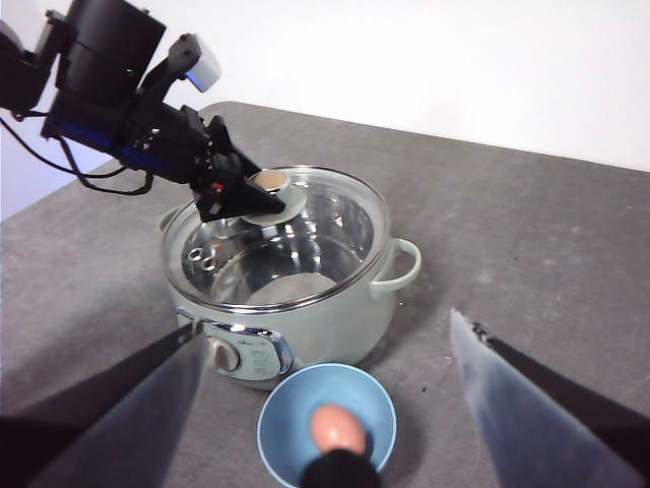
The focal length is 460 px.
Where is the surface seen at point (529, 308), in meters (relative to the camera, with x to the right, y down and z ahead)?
(0.229, 0.077, 0.536)

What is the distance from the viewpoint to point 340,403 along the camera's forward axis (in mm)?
442

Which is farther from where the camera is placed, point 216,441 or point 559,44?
point 559,44

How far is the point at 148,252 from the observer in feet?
2.242

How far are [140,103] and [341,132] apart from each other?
2.007 ft

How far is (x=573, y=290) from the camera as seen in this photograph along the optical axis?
0.552m

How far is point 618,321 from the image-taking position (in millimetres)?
509

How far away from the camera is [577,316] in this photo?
52.0 cm

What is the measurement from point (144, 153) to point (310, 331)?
8.02 inches

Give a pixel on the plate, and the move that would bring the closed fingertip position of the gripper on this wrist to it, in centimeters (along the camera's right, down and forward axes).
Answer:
(279,427), offset (-4.9, 14.2, 28.5)

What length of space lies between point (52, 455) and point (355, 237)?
453 mm

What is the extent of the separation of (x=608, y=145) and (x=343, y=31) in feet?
1.618

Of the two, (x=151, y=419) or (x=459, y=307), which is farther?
(x=459, y=307)

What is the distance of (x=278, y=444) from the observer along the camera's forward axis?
40.9 centimetres

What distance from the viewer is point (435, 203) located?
0.709 meters

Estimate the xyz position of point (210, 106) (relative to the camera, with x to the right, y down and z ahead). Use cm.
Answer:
(-29.3, -32.7, 109.9)

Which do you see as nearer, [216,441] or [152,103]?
[152,103]

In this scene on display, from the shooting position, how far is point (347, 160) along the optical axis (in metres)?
0.838

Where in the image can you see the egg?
(339,427)
